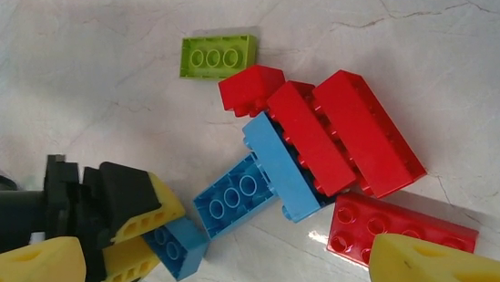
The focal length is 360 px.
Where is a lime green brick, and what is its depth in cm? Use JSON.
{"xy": [219, 57], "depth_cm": 25.6}
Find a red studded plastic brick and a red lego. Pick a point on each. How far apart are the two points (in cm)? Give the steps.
Red studded plastic brick: at (379, 150), depth ≈ 16.8 cm
Red lego: at (303, 131), depth ≈ 19.3 cm
Gap across the image ≈ 3.1 cm
Depth gap = 19.3 − 16.8 = 2.5 cm
Distance = √(gap across the image² + depth gap²) = √(3.1² + 2.5²) = 4.0 cm
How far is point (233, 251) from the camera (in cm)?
26.0
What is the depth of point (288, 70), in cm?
23.4
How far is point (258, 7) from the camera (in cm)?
25.0
